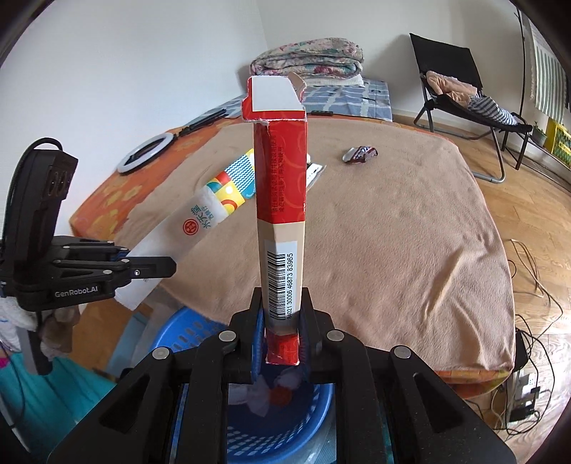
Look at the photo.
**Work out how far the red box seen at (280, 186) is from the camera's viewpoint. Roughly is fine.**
68 millimetres

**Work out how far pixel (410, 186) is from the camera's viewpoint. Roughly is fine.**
305 millimetres

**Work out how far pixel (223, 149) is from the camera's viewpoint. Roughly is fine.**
490 millimetres

